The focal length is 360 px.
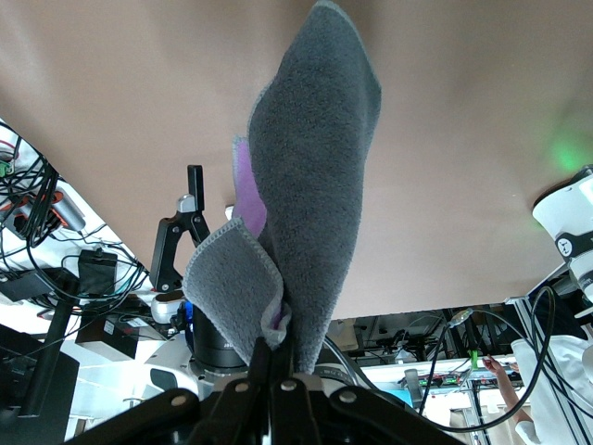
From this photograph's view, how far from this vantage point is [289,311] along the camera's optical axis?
0.523ft

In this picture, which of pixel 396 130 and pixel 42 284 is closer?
pixel 396 130

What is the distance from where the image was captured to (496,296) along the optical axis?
128.1 centimetres

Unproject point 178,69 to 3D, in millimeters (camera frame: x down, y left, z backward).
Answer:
(-211, 164, -485)

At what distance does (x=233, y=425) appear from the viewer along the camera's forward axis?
9.1 centimetres

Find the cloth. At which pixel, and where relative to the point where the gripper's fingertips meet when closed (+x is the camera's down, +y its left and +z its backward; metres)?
(309, 213), offset (-0.065, -0.016, -0.009)

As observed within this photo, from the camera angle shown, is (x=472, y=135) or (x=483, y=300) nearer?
(x=472, y=135)

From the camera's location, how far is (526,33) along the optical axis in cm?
47.5

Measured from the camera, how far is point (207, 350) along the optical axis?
347mm

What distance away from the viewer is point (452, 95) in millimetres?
549

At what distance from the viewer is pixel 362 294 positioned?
46.45 inches

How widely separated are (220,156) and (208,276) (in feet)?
1.602

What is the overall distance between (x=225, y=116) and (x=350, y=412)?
1.702 feet

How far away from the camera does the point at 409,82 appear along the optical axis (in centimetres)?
52.7

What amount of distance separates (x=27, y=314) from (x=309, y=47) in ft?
4.310

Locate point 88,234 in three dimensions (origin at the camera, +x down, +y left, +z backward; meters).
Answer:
(0.023, 0.480, -0.813)

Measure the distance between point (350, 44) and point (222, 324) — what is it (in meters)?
0.171

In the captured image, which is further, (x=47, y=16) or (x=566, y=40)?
(x=566, y=40)
